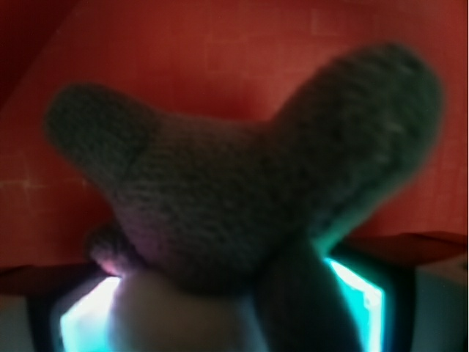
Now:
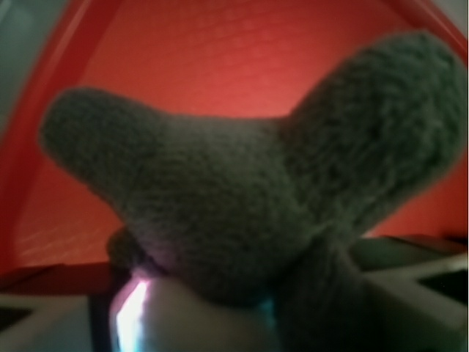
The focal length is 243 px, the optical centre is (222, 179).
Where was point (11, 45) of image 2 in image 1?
out of view
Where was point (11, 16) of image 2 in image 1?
out of view
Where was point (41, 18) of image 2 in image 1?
out of view
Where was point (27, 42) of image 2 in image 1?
out of view
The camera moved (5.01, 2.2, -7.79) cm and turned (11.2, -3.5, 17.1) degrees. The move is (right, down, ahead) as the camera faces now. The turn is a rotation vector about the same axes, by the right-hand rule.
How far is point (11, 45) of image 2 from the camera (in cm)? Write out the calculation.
In image 1: out of view, so can't triangulate
Depth by eye ≈ 13.1 cm
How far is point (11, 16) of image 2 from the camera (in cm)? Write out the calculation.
In image 1: out of view, so can't triangulate
Depth by eye ≈ 12.9 cm
